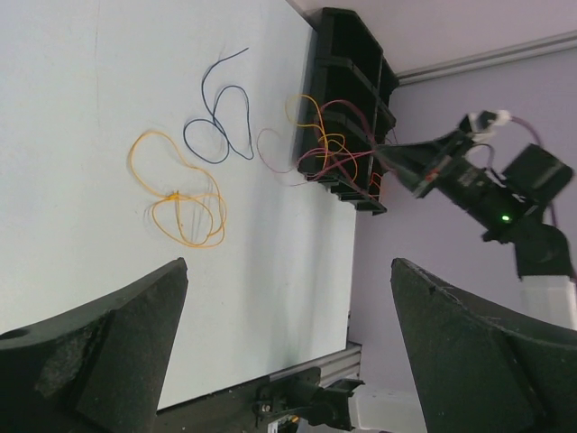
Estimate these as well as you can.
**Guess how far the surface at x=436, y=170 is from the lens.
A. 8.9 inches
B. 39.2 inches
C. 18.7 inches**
C

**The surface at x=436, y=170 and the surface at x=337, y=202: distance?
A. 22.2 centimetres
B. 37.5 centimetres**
B

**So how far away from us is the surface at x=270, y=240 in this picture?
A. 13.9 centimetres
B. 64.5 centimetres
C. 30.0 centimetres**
B

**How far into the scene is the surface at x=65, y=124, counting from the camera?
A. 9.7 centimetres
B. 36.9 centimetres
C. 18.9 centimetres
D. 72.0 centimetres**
B

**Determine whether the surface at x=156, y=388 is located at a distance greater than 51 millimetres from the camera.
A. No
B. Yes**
B

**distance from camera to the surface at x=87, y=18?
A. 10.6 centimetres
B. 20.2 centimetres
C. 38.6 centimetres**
C

